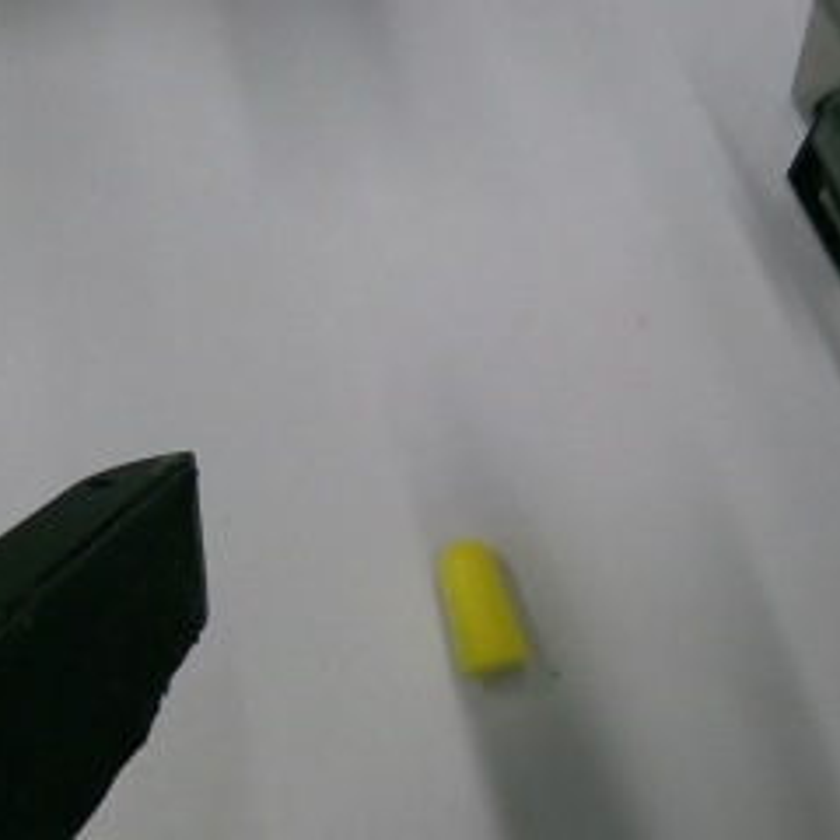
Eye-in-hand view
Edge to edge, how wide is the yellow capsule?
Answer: Around 1.1 centimetres
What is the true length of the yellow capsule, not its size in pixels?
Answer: Around 2.5 centimetres
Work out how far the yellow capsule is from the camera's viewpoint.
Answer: Around 13.5 centimetres
